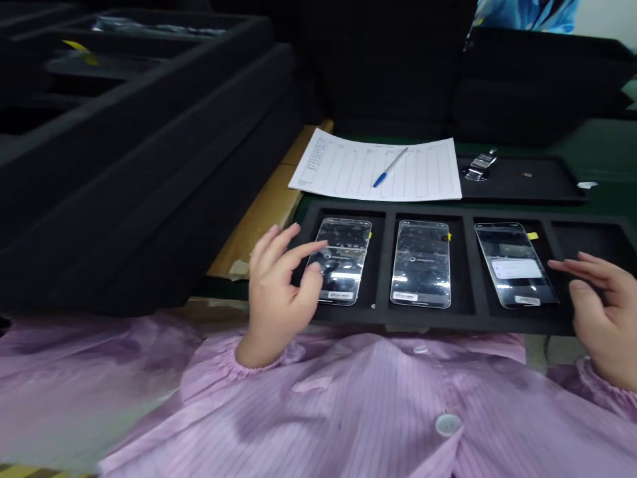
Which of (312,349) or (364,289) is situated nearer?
(364,289)

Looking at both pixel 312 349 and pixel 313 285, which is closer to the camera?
pixel 313 285

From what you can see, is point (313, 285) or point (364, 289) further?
point (364, 289)

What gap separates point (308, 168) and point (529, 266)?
1.358ft

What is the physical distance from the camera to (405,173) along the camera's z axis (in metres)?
0.38

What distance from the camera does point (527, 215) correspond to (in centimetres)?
25.1

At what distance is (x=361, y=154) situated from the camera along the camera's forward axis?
0.43 m

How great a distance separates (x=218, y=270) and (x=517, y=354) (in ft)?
1.92

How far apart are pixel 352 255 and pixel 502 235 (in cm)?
22.9

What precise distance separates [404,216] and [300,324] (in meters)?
0.23

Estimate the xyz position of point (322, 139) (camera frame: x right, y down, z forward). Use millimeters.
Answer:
(10, -269, 444)

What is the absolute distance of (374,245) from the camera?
0.972ft

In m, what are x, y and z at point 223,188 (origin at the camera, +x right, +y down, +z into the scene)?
(-0.112, -0.083, 0.306)

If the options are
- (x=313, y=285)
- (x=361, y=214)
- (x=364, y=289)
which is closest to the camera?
(x=313, y=285)

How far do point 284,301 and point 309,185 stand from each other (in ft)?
0.87

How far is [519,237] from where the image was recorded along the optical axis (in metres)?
0.25

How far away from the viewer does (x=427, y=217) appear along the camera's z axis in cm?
29.8

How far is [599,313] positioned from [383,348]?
213mm

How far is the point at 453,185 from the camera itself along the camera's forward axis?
315 millimetres

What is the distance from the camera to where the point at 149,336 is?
1.559ft

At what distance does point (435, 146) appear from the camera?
0.39 m

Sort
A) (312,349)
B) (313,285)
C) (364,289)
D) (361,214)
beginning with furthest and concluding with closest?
(312,349) > (361,214) > (364,289) > (313,285)

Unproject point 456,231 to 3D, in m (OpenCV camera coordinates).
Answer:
(0.204, -0.015, 0.274)
